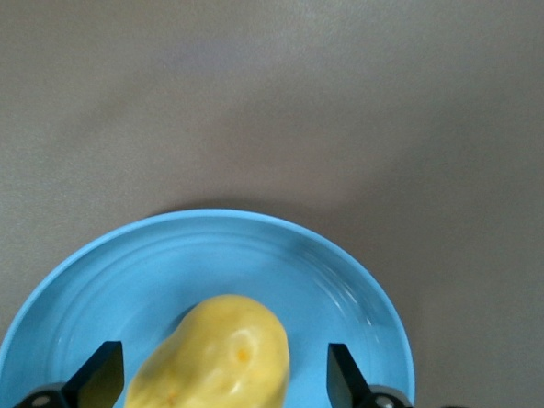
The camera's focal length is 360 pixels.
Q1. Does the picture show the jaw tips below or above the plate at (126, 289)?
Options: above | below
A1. below

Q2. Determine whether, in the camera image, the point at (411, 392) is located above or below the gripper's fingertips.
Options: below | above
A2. below

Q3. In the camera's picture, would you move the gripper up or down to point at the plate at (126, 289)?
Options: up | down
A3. up

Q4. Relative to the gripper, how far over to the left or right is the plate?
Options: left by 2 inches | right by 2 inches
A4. left by 2 inches

